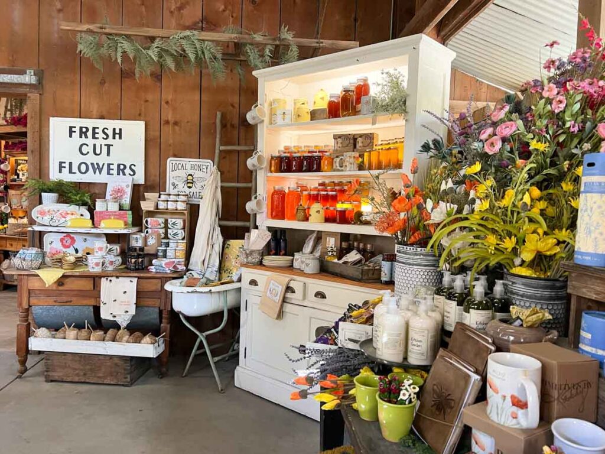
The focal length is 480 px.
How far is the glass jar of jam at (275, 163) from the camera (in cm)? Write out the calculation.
Opposite edges: (275, 154), (274, 173)
Real size ≈ 13.4 cm
Size in pixels = sqrt((275 - 274)^2 + (173 - 154)^2) = 19 px
Distance = focal length * real size / size in pixels = 480 * 13.4 / 19 = 338.5 cm
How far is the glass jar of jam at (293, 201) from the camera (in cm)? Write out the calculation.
Opposite edges: (293, 186), (291, 220)
Real size ≈ 24.4 cm
Size in pixels = sqrt((293 - 291)^2 + (220 - 186)^2) = 34 px
Distance = focal length * real size / size in pixels = 480 * 24.4 / 34 = 344.5 cm
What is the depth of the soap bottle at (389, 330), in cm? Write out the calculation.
Opposite edges: (391, 297), (391, 362)
Real size ≈ 17.9 cm
Size in pixels = 362 - 297 = 65 px
Distance = focal length * real size / size in pixels = 480 * 17.9 / 65 = 132.2 cm
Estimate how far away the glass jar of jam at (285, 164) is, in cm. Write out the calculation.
Opposite edges: (285, 153), (285, 172)
Real size ≈ 13.7 cm
Size in pixels = 172 - 153 = 19 px
Distance = focal length * real size / size in pixels = 480 * 13.7 / 19 = 346.1 cm
